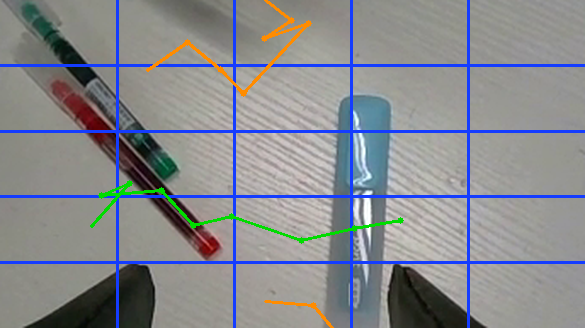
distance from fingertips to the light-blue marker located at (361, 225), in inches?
6.3 in
